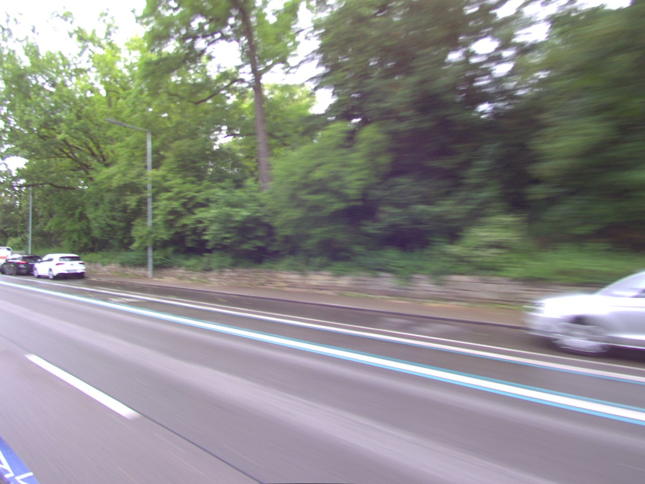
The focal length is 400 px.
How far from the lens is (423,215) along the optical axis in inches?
507

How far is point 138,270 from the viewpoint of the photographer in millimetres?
24094

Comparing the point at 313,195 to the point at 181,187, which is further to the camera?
the point at 181,187

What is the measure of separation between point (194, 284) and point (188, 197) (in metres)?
4.13

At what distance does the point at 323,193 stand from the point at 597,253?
8336 millimetres

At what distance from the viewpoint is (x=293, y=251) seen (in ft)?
62.9

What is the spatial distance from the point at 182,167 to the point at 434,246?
49.3 ft

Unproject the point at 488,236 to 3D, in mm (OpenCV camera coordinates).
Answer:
(4611, -162, 11308)

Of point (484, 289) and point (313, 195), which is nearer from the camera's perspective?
point (484, 289)

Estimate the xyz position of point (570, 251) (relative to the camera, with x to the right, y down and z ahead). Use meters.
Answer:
(6.71, 0.24, 11.10)

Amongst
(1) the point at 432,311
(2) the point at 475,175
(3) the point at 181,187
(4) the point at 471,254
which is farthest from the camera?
(3) the point at 181,187

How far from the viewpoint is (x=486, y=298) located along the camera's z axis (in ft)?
36.2

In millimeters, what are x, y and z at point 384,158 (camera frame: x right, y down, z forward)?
(1970, -2586, 12904)

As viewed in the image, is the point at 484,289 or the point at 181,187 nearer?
the point at 484,289

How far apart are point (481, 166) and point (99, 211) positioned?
24.1m

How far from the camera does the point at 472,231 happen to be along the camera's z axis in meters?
12.2

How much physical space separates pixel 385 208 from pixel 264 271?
6.42 m

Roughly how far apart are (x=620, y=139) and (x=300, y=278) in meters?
10.7

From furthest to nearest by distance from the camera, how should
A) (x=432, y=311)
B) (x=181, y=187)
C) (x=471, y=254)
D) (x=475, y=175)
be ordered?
(x=181, y=187)
(x=475, y=175)
(x=471, y=254)
(x=432, y=311)

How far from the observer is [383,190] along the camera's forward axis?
13.3m

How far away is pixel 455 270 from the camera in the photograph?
11857 millimetres

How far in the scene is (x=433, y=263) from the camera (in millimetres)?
12475

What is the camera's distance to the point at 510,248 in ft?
36.4
